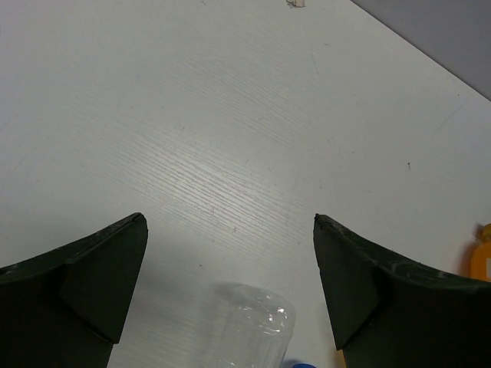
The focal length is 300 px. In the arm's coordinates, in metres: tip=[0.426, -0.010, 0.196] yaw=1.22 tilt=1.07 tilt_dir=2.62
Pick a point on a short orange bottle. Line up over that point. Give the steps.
Short orange bottle: pixel (481, 257)
Spot straight below the gripper: (184, 228)
Error right in the picture ≈ 0.379 m
Error up in the picture ≈ -0.035 m
Picture right, in the arm's axes = (cos(yaw), sin(yaw)) = (cos(1.22), sin(1.22)) = (0.344, 0.939)
Picture up, in the arm's axes = (-sin(yaw), cos(yaw)) = (-0.939, 0.344)
Move = error right · picture right + error up · picture up = 0.379 · (0.344, 0.939) + (-0.035) · (-0.939, 0.344) = (0.163, 0.344) m
Goal = tip + move = (0.426, -0.010) + (0.163, 0.344) = (0.589, 0.334) m
Distance to move = √(0.163² + 0.344²) = 0.381 m
Already lined up (within 0.02 m)? 0.381 ≥ 0.02, so no
